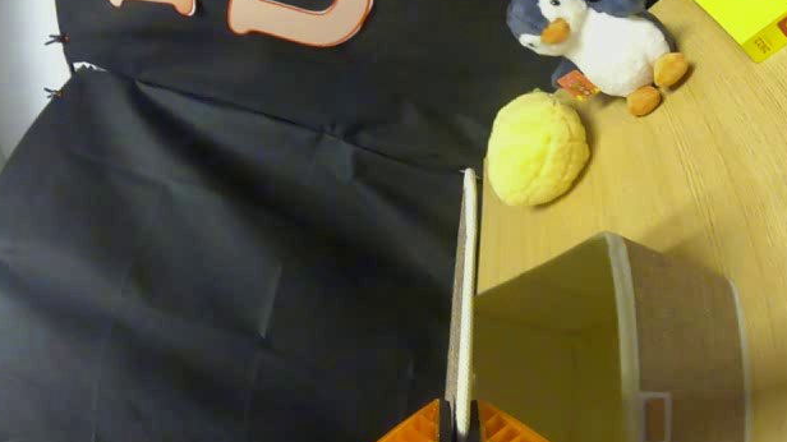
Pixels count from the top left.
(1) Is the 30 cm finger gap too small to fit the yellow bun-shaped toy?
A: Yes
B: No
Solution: B
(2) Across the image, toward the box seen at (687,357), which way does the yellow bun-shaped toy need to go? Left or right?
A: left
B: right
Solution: B
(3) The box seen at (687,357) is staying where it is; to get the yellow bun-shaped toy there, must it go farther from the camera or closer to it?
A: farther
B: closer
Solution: B
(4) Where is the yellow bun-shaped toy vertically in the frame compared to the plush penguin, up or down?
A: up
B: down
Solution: B
